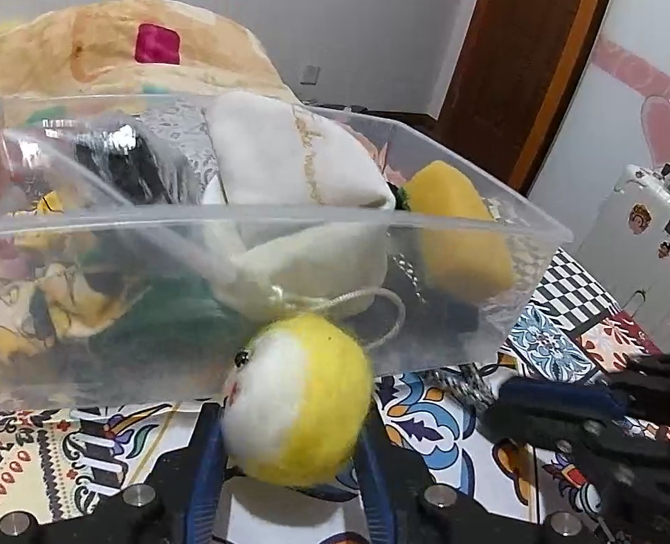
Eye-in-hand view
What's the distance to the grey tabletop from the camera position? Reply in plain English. I don't see the grey tabletop anywhere in the frame.
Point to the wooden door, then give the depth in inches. (532, 0), 63.1 inches
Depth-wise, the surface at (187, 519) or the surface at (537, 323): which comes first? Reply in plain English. Depth-wise, of the surface at (187, 519) and the surface at (537, 323), the nearer is the surface at (187, 519).
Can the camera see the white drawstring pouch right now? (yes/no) Yes.
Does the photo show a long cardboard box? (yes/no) No.
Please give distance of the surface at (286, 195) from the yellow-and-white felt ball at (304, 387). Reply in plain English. Going straight from the surface at (286, 195) to the yellow-and-white felt ball at (304, 387) covers 3.4 inches.
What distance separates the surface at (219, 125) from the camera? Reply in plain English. The camera sees the surface at (219, 125) at a depth of 6.9 inches.
